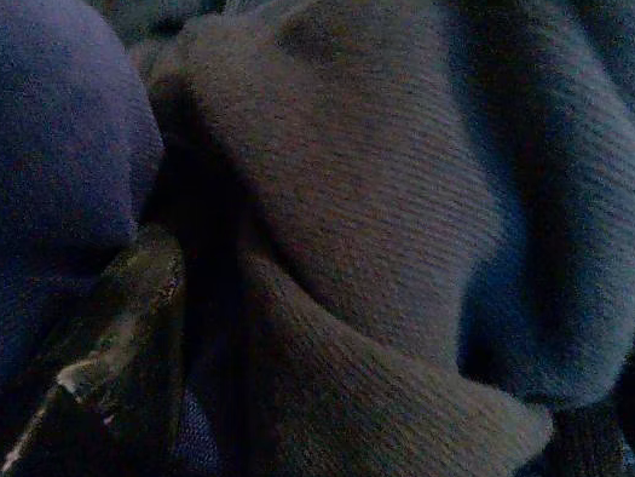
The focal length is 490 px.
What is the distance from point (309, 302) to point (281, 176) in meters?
0.016

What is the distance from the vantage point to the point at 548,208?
0.061 m

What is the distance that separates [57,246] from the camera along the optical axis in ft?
0.201

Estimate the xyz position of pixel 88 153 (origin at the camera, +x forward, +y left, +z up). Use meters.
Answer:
(0.058, 0.028, 0.011)

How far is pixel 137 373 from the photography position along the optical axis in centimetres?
6.2

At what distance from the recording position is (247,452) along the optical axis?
7.3cm

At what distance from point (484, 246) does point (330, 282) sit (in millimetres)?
20

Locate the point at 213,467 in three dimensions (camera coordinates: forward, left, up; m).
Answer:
(0.074, 0.016, -0.034)

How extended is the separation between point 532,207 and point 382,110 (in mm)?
22

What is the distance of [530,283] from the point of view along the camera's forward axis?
0.065m

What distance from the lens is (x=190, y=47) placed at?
0.073m

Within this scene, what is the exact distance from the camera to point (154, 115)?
0.071 metres

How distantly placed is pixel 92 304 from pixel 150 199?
0.064 ft

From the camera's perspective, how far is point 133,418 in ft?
0.208

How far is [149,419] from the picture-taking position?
0.220ft

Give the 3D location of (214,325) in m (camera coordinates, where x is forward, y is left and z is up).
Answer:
(0.081, 0.017, -0.014)

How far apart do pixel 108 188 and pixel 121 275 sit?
12 mm

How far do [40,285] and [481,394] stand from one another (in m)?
0.056
